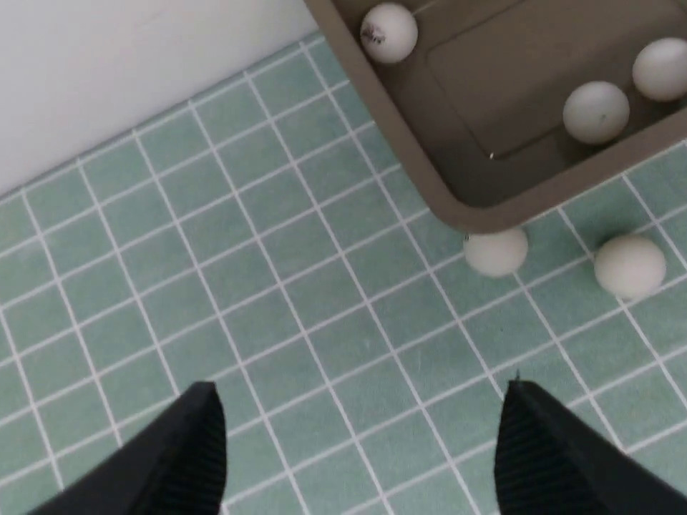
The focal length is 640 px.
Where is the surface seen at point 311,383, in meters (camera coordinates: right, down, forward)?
(-0.021, 0.084, 0.426)

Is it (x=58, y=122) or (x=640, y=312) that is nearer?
(x=640, y=312)

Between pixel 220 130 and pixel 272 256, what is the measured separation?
108 millimetres

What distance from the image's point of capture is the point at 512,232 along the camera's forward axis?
39.9 cm

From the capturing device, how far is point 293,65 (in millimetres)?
491

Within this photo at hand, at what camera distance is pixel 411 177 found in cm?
36.0

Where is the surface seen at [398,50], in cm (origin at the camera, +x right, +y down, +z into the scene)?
(3.8, -14.3, 45.0)

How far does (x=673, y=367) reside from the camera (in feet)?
1.31

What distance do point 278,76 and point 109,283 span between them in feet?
0.65

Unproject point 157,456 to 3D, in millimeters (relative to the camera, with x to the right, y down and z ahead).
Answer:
(-25, 27, 88)

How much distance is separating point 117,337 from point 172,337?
0.04m

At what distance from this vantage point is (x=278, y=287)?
0.45m

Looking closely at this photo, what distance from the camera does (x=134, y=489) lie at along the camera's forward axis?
80mm

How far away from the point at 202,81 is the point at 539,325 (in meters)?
0.30

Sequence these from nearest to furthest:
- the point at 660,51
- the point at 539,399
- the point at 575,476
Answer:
the point at 575,476 → the point at 539,399 → the point at 660,51

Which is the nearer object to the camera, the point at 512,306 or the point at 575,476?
the point at 575,476

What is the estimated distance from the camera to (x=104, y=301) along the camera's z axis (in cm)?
46.2

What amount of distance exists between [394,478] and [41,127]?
1.112 ft

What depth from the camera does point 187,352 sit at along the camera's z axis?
0.44m

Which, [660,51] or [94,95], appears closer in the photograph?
[660,51]

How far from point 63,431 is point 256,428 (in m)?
0.14

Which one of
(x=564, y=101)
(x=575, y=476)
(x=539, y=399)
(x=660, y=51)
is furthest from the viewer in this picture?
(x=564, y=101)

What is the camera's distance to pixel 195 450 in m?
0.10
